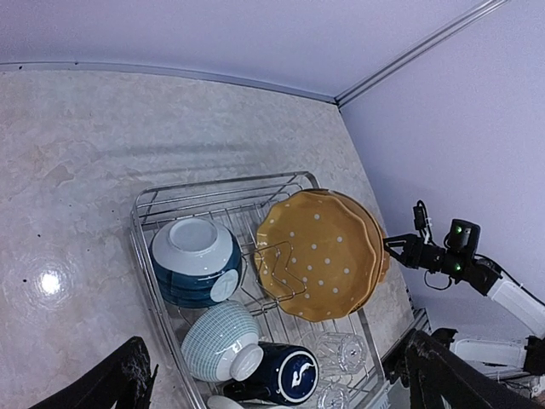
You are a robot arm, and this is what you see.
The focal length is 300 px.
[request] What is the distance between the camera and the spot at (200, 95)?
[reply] 55.0cm
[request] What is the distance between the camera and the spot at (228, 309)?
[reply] 32.2cm
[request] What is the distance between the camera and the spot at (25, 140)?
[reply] 31.2cm
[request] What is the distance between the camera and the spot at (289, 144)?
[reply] 67.3cm
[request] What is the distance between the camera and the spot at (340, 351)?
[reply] 40.7cm
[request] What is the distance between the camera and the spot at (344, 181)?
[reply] 76.9cm
